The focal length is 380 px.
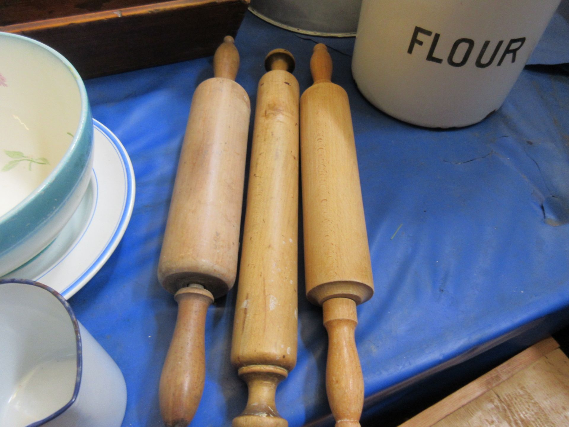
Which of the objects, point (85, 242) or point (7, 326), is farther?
point (85, 242)

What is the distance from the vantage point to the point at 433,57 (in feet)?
1.47

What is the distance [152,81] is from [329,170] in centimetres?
35

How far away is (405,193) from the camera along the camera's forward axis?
0.47 metres

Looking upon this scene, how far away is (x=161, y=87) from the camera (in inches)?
22.4

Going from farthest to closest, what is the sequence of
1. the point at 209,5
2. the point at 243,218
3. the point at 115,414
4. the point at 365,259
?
the point at 209,5 → the point at 243,218 → the point at 365,259 → the point at 115,414

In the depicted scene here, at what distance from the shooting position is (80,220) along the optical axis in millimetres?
359

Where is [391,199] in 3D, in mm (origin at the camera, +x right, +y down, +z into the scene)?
(131, -17, 463)

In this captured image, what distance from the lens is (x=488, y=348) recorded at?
0.44 m

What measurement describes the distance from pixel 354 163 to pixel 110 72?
406 mm

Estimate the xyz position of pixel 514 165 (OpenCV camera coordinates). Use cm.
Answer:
(31, -6, 50)

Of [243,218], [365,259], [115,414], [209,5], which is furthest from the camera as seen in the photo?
[209,5]

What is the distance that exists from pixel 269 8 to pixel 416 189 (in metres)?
0.44

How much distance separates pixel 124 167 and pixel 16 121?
0.15 m

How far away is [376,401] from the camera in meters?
0.41

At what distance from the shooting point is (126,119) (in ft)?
1.71

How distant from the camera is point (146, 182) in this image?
46 centimetres

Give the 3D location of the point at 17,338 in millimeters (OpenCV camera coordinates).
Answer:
(-208, 97, 294)

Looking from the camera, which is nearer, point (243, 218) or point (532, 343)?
point (243, 218)

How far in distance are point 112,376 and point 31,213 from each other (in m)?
0.13

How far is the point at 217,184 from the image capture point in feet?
1.20

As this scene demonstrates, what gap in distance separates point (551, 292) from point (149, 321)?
407mm
